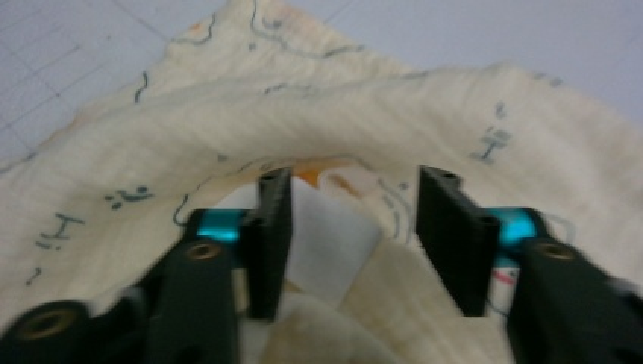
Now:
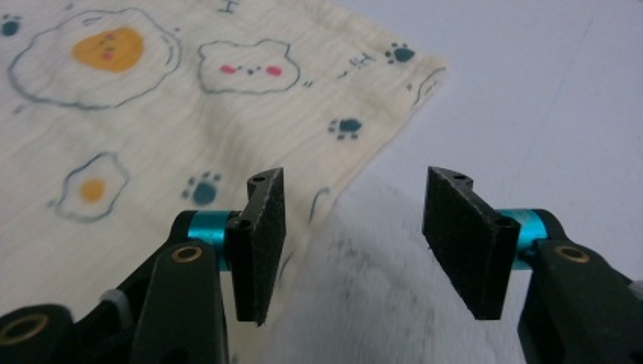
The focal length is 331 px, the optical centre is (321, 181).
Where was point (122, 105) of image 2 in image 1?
hidden
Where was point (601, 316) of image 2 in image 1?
on the gripper
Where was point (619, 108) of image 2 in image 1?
out of view
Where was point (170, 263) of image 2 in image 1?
on the gripper
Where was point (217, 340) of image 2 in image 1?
on the gripper
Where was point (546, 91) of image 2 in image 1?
out of view
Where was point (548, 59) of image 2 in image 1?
out of view
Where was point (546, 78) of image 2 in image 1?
out of view
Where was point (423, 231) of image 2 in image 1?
on the gripper
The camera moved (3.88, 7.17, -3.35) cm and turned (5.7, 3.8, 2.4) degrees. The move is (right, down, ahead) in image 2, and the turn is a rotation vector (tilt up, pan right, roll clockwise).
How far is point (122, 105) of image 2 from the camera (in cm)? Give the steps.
Same point in image 1: hidden, so can't triangulate
Depth by eye ~ 15.5 cm
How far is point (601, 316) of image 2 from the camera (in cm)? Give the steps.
Same point in image 1: it moves with the camera, so can't triangulate
Depth by eye ~ 5.2 cm
